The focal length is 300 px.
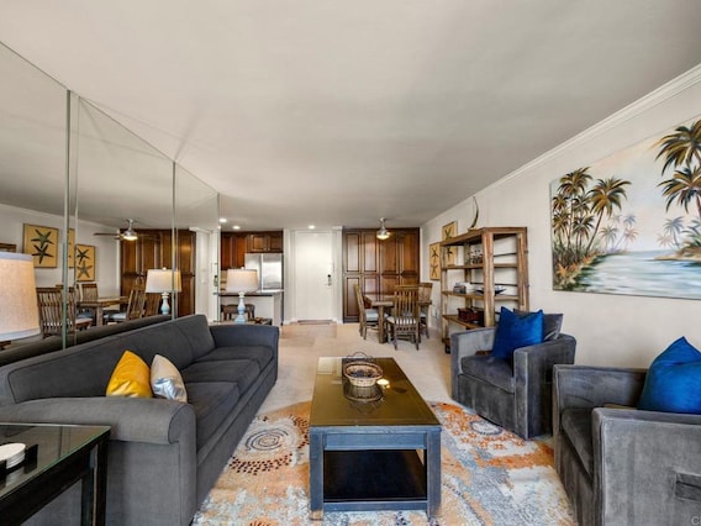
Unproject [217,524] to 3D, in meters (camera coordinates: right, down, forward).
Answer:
(-0.63, 1.24, 1.41)

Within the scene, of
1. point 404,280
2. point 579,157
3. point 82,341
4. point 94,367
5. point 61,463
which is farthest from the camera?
point 404,280

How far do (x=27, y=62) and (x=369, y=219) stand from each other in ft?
17.5

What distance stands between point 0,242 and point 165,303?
182cm

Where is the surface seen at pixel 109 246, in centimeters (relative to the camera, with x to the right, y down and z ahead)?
(-234, -16, 281)

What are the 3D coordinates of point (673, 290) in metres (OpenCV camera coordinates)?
(1.96, 0.17, 1.94)

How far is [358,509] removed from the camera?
4.85 feet

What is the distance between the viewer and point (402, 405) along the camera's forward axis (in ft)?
5.64

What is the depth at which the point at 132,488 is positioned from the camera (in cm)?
124

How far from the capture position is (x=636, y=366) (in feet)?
7.26

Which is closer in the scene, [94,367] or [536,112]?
[94,367]

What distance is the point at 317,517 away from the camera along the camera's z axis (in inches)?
57.3

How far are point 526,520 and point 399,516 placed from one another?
0.60 metres

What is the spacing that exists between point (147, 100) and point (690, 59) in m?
3.18

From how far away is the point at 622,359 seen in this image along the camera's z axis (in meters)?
2.30

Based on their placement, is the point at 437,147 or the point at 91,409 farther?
the point at 437,147

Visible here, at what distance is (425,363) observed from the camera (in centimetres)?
409

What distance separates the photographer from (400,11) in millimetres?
1335

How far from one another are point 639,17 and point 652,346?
1900 mm

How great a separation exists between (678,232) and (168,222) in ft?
15.7

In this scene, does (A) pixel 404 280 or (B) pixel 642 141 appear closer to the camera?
(B) pixel 642 141

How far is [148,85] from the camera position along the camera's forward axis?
69.9 inches

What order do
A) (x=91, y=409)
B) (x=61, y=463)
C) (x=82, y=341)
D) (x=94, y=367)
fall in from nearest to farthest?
(x=61, y=463) < (x=91, y=409) < (x=94, y=367) < (x=82, y=341)
